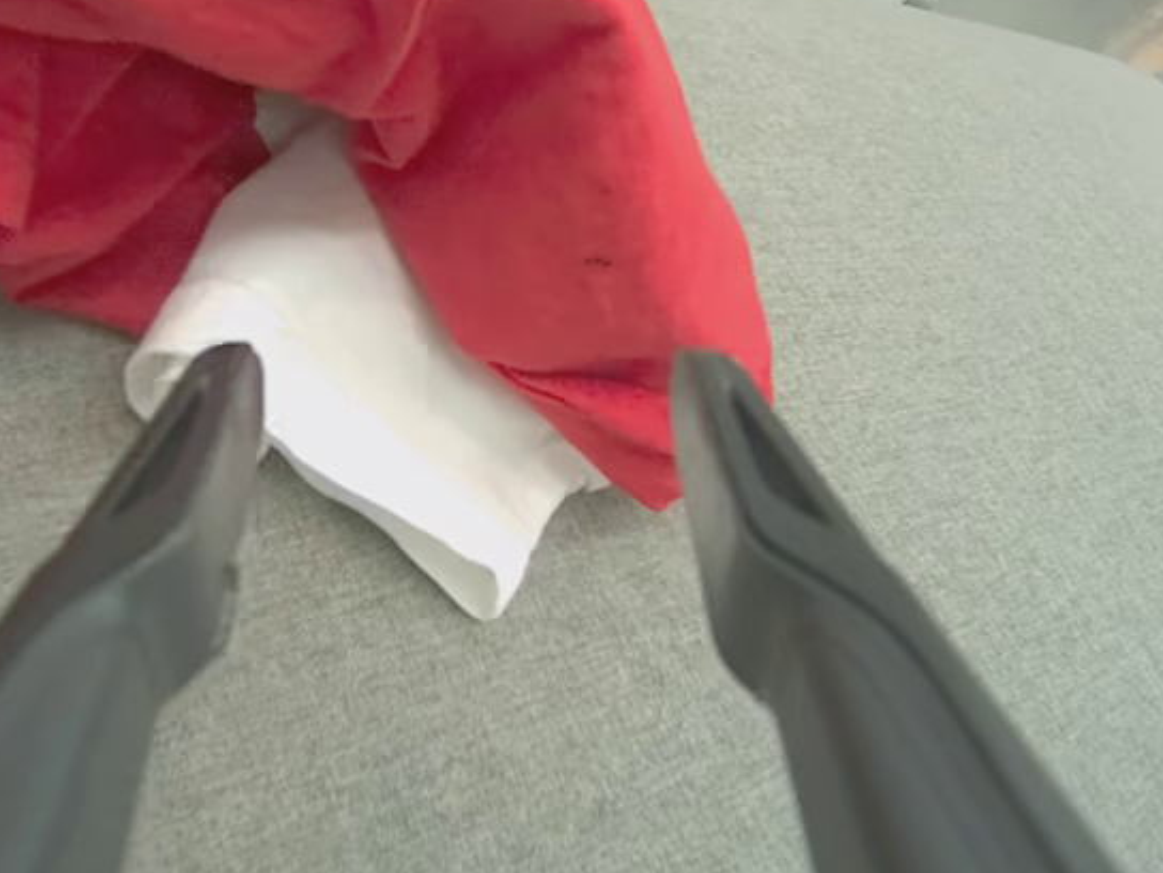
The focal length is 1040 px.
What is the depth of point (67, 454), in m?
0.172
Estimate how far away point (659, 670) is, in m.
0.191
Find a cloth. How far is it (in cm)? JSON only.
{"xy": [402, 429], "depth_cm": 18.3}
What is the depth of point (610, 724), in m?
0.181
